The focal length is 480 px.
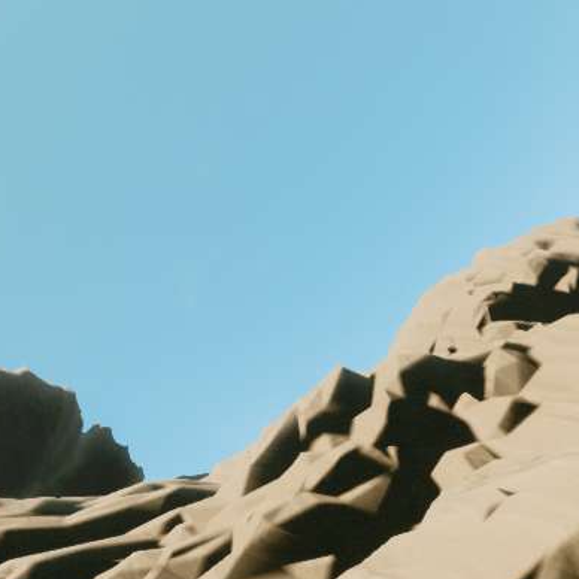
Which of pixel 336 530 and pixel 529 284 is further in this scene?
pixel 529 284

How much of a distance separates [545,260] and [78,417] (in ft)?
163

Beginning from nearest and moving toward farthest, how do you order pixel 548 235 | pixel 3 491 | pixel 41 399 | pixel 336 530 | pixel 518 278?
pixel 336 530, pixel 518 278, pixel 548 235, pixel 3 491, pixel 41 399

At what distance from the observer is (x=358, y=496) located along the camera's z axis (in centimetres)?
1083

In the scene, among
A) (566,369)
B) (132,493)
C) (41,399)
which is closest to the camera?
(566,369)

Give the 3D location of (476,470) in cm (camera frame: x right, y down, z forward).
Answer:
(424, 410, 1016)

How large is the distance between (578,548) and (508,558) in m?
0.85

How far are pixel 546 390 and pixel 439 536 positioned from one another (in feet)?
19.4

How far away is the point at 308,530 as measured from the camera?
10.1m

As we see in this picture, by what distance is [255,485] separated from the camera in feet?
42.7

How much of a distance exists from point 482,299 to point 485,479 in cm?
977

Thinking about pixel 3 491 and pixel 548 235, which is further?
pixel 3 491

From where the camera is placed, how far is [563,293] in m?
18.1

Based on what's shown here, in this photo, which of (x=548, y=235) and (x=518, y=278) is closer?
(x=518, y=278)

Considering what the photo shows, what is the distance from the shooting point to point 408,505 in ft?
35.7

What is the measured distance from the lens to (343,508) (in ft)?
34.8

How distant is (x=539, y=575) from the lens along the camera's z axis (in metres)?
5.37

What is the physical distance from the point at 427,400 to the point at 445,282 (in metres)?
11.9

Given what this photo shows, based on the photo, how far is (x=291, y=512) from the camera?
10.3 metres

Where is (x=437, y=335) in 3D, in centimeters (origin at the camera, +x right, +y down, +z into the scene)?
(589, 183, 1807)

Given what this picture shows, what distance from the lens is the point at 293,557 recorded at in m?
9.72

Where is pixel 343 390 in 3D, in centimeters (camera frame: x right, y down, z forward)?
(164, 294, 1353)

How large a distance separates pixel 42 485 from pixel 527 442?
49706mm
